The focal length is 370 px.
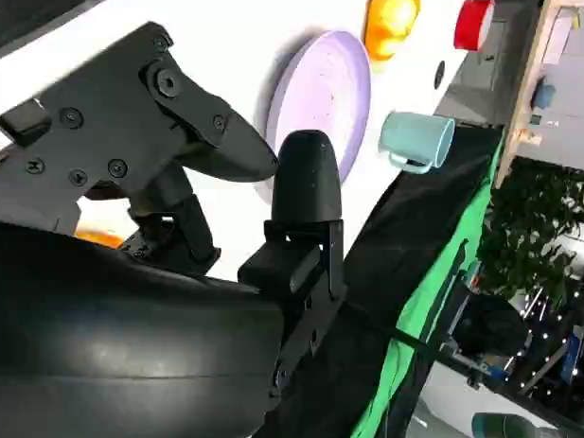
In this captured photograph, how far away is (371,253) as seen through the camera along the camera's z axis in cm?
101.2

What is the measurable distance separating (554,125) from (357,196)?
2023mm

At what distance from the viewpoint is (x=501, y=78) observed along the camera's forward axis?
1.918 m

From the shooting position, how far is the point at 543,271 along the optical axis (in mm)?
3522

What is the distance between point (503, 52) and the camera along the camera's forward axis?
72.34 inches

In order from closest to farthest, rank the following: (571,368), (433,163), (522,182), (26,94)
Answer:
(26,94), (433,163), (522,182), (571,368)

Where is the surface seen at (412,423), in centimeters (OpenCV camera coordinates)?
(50.1, 85.6, 152.7)

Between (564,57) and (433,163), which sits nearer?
(433,163)

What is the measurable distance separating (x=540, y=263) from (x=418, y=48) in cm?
366.5

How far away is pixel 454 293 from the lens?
133.3 cm

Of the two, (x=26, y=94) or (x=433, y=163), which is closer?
(x=26, y=94)

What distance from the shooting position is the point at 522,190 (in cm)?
326.4

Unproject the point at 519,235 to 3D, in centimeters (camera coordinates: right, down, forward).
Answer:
(209.2, 14.9, 339.8)

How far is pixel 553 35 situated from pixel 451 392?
5.277 feet

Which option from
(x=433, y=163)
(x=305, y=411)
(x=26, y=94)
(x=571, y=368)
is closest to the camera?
(x=26, y=94)

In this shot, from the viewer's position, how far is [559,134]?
6.760 feet

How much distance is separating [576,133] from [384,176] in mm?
1954

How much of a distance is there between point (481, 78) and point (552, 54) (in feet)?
1.092

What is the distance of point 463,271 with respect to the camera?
1.314 meters

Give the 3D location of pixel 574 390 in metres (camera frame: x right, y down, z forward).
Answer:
(3.665, 2.234, 4.765)

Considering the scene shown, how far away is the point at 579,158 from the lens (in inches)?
82.37

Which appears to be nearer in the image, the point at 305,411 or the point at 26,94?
the point at 26,94

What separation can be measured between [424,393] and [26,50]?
67.95 inches
